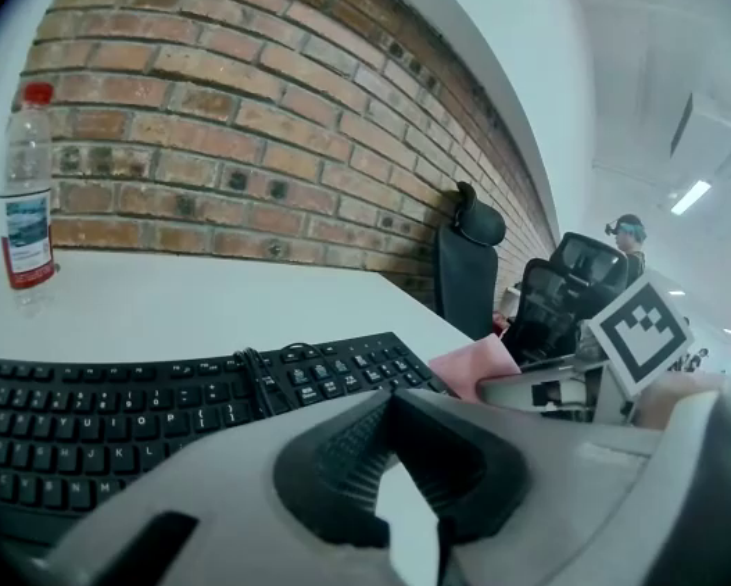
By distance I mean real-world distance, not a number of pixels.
Going straight from the point at [318, 127] to the point at [344, 268] covers 334 millimetres.
The distance separating the point at [423, 381] and the point at [280, 411] is roughly 137 millimetres.
The point at [215, 314] appears at a camera distance of 229 millimetres.
The point at [318, 127] lies at roughly 349 millimetres from the camera.
Along the camera's viewing axis, the point at [423, 381] is 199 millimetres out.
Comparing the point at [368, 465] and the point at [344, 268], the more distant object is the point at [344, 268].
